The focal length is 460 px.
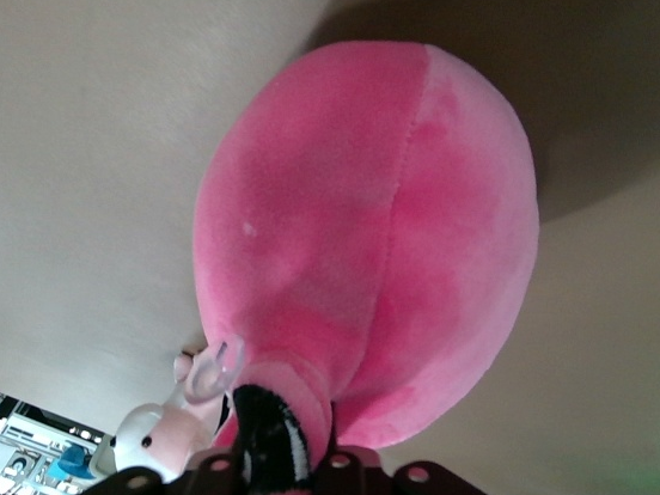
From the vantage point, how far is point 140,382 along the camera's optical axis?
0.850m

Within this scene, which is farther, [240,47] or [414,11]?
[240,47]

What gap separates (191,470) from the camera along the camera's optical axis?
0.387ft

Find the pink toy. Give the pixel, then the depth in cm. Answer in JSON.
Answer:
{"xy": [378, 231], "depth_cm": 14.0}

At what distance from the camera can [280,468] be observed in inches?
4.30

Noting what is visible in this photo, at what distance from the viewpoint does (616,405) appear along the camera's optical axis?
0.410 metres

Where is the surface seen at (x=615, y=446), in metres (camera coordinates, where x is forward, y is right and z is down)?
(0.486, 0.301, 0.211)

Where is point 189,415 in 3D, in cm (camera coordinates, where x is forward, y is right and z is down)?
(55.0, -17.0, 20.3)

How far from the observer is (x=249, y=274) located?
145mm

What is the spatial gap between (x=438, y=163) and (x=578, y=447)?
513mm

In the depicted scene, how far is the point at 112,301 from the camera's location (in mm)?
545

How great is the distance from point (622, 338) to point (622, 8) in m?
0.241

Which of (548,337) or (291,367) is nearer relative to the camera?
(291,367)

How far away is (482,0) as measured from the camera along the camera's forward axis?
17.8 centimetres

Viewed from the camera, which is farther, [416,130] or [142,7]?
[142,7]

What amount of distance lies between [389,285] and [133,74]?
201 millimetres

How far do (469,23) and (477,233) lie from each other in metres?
0.092

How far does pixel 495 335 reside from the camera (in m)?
0.172
